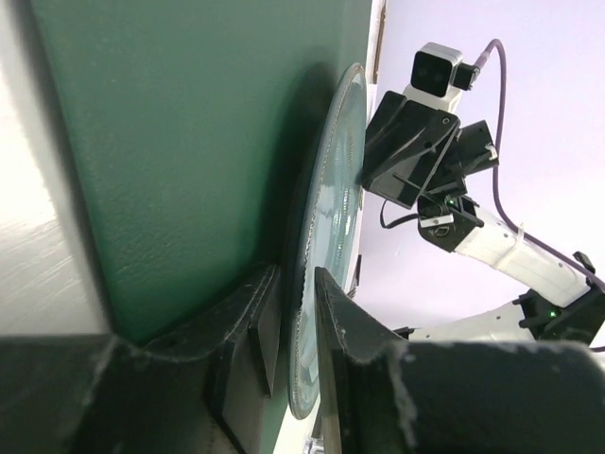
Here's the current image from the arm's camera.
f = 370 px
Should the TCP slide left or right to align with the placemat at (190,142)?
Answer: left
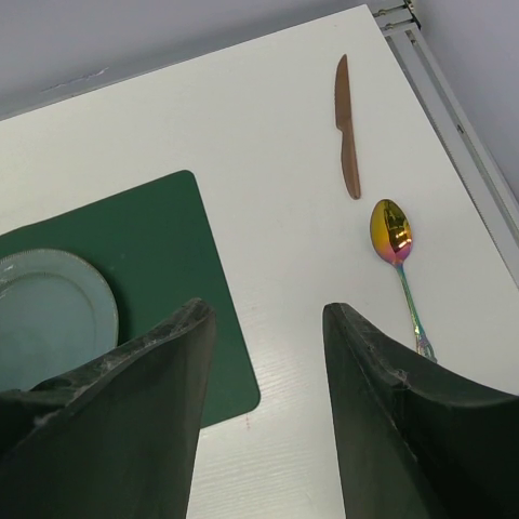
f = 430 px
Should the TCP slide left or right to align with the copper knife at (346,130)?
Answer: right
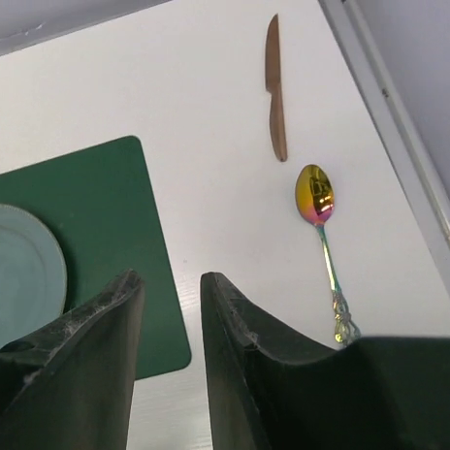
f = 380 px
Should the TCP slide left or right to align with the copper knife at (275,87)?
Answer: right
